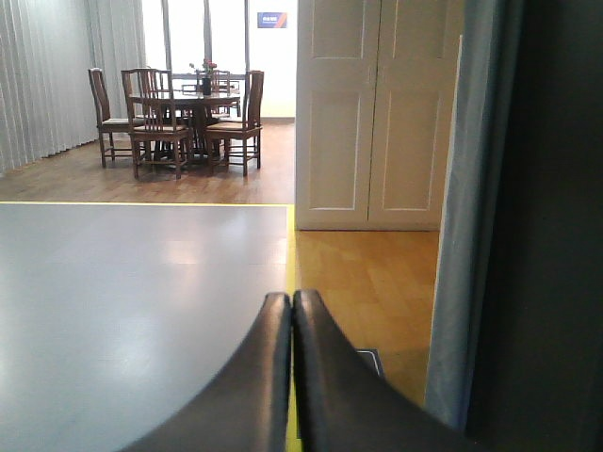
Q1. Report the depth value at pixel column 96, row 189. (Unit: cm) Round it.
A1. roughly 379 cm

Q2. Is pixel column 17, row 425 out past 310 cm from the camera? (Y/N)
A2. N

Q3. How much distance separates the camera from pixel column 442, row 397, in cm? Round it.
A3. roughly 121 cm

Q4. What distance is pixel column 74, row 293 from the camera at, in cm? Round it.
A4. roughly 215 cm

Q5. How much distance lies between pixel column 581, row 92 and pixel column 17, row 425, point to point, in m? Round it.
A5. roughly 1.65 m

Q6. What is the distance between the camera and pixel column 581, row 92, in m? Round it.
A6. roughly 0.78 m

